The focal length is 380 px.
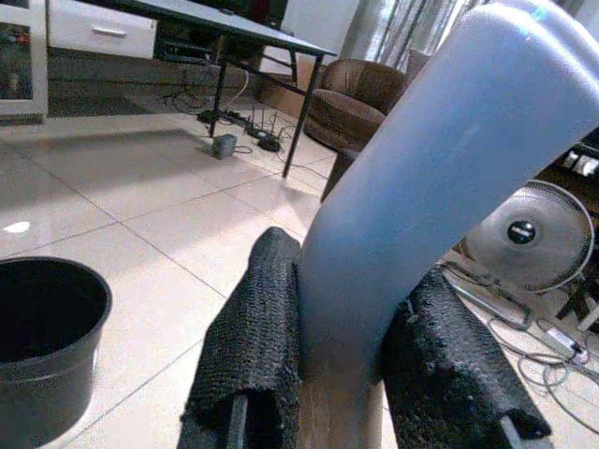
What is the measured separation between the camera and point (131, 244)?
1108mm

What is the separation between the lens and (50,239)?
101.8cm

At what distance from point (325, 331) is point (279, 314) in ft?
0.049

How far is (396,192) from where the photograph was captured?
0.061 m

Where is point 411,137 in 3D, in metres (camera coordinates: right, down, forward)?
(0.018, -0.014, 0.061)

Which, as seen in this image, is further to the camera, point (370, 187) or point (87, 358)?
point (87, 358)

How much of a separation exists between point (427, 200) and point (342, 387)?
4.1 centimetres

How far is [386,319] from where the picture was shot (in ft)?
0.222

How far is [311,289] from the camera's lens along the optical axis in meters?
0.071

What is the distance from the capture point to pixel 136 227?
3.896 feet

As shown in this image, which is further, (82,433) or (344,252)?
(82,433)

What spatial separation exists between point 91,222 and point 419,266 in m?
1.258

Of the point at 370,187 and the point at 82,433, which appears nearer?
the point at 370,187

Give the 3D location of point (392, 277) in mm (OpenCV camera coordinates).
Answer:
(16, 9, 64)

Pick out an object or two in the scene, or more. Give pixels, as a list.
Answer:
- light blue dustpan handle [440,159]

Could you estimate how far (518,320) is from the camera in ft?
4.619

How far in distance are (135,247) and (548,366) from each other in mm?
1349

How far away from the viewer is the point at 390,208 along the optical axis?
0.061 m
